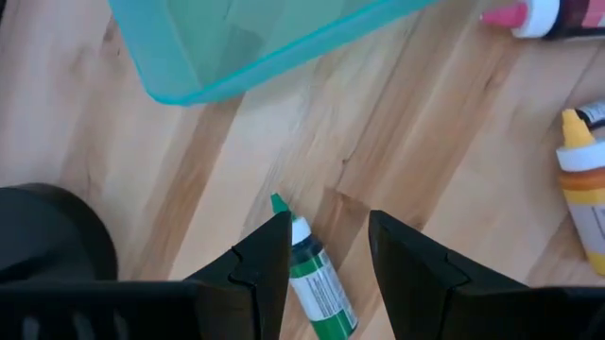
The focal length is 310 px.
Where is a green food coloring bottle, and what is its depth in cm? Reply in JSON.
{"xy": [317, 283], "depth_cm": 22.6}
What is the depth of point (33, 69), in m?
0.264
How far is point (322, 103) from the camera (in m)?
0.241
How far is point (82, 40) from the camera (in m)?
0.256
